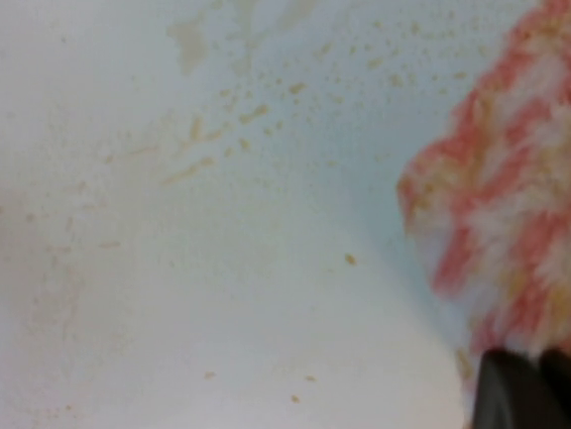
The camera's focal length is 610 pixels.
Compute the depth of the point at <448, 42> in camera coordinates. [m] 0.184 meters
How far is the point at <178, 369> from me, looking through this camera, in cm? 21.7 centimeters
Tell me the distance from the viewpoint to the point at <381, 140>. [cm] 19.0 centimeters
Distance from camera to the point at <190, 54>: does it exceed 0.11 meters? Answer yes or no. yes
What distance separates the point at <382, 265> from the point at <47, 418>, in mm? 159 millimeters
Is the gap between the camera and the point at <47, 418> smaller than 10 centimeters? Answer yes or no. no
